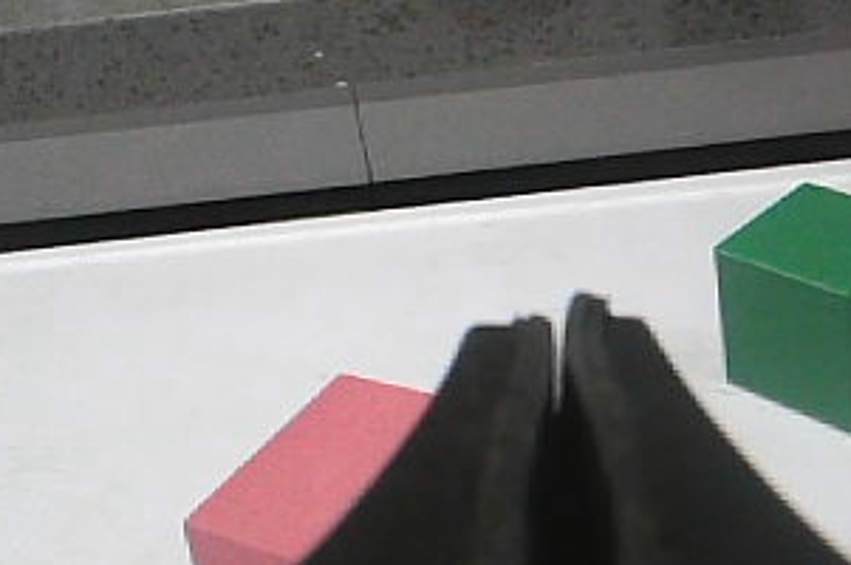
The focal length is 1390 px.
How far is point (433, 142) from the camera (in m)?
0.557
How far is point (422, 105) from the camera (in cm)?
54.8
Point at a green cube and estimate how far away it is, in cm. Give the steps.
Pixel: (832, 300)
Edges: (825, 187), (831, 424)
Span in pixels = √((831 - 825)² + (424 - 187)²) = 237 px
True span ≈ 7.2 cm
Depth = focal length · true span / span in pixels = 1390 · 7.2 / 237 = 42.2 cm
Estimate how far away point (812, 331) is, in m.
0.397
